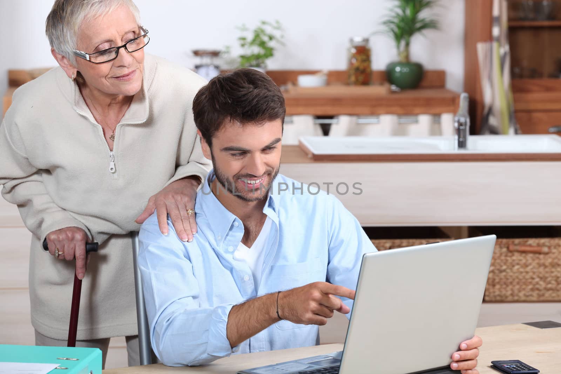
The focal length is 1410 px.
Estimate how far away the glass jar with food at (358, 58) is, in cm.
529.4
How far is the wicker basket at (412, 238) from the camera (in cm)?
438.7
